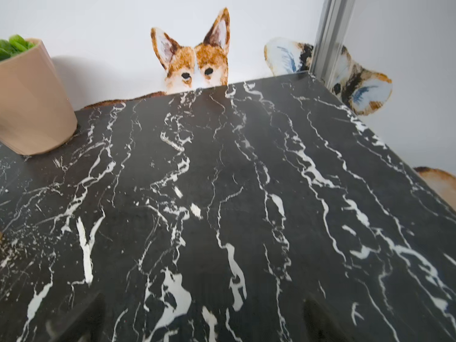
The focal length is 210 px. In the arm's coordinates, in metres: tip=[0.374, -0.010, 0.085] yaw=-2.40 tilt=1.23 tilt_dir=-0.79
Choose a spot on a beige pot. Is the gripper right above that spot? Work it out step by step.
Beige pot: pixel (10, 94)
Spot straight below the gripper: (218, 336)
Gap right in the image ~ -0.247 m
Gap up in the image ~ 0.228 m
Image right, in the arm's axes = (cos(yaw), sin(yaw)) = (cos(-2.40), sin(-2.40)) = (-0.737, -0.675)
Image up, in the arm's axes = (-sin(yaw), cos(yaw)) = (0.675, -0.737)
Move = gap right * image right + gap up * image up = -0.247 * (-0.737, -0.675) + 0.228 * (0.675, -0.737) = (0.336, -0.001) m
New position = tip + move = (0.374, -0.010) + (0.336, -0.001) = (0.710, -0.011) m
Length of the move = sqrt(0.336**2 + (-0.001)**2) = 0.336 m
Lined up (within 0.02 m)? 0.336 >= 0.02, so no
